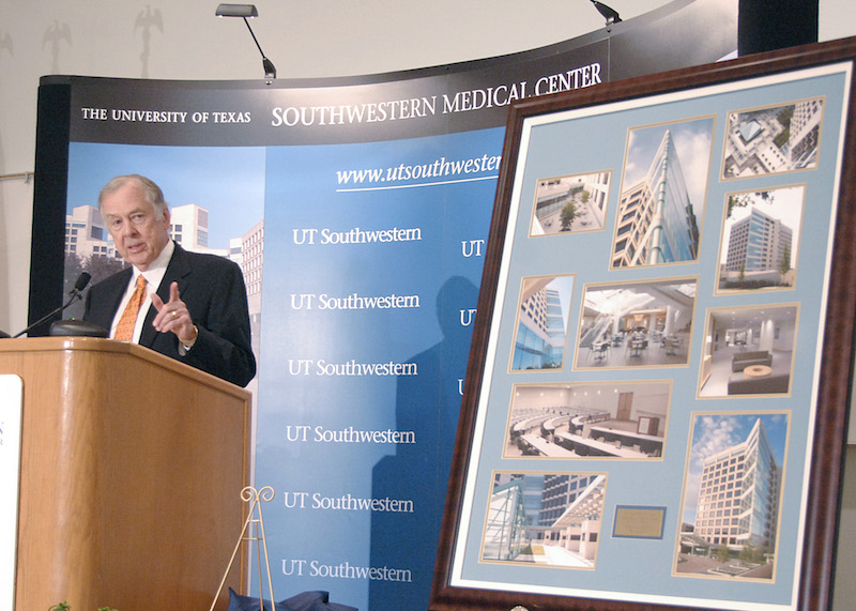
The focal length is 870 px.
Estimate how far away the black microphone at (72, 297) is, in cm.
247.3
